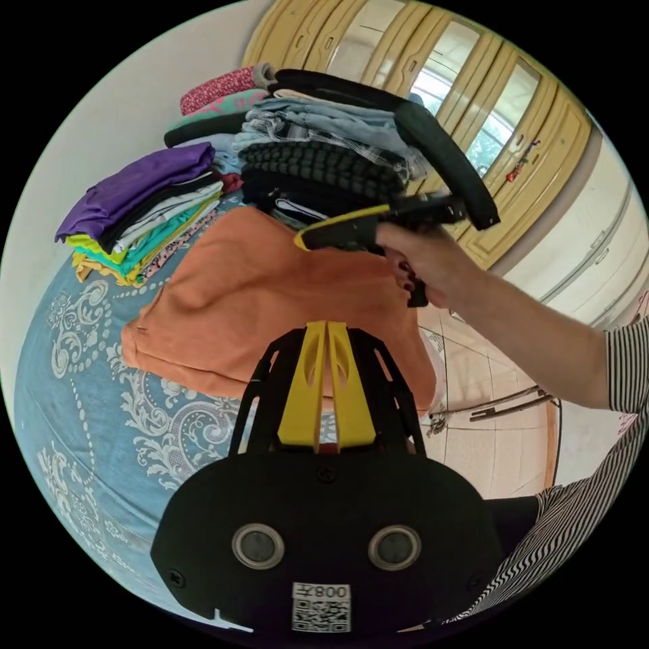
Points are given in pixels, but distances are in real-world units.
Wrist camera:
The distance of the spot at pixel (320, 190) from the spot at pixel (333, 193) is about 1.3 inches.
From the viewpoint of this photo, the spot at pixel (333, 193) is 14.6 inches away.
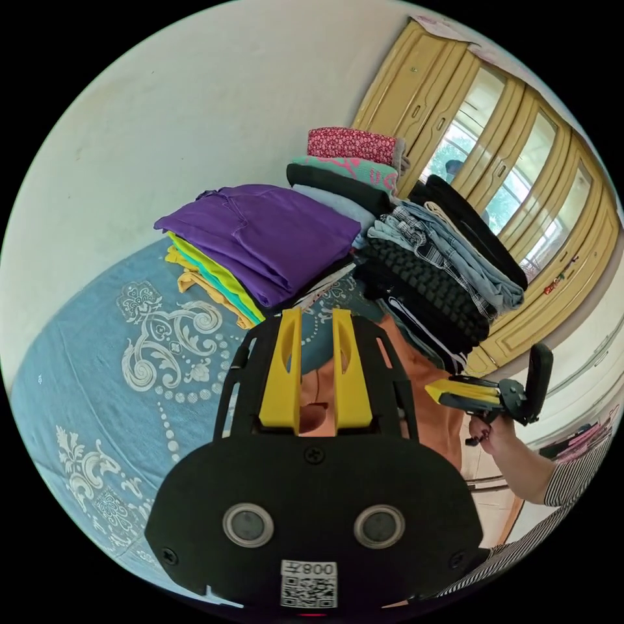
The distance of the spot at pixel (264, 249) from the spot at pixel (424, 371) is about 19.9 inches.
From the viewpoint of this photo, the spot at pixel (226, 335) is 16.5 inches away.
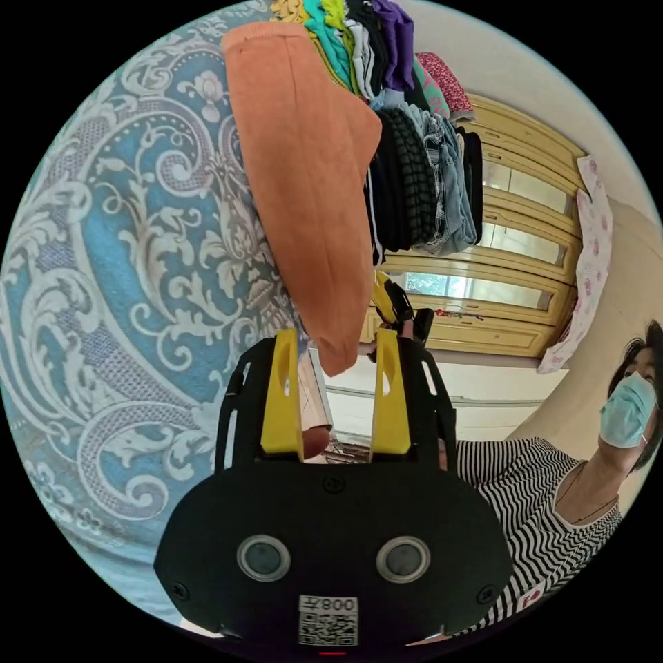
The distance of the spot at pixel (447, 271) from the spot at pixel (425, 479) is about 64.2 inches.
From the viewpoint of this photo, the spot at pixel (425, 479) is 1.8 inches away.
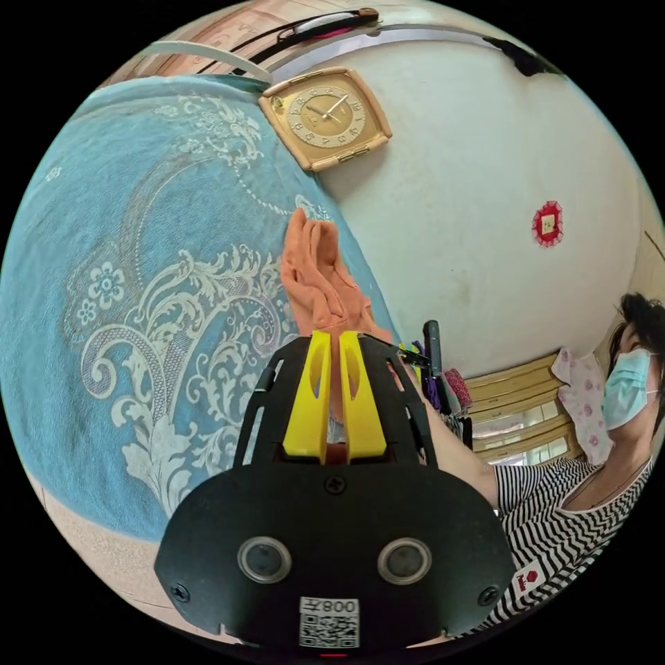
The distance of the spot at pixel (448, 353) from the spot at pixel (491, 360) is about 24.8 inches.
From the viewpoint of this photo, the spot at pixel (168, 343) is 6.6 inches away.
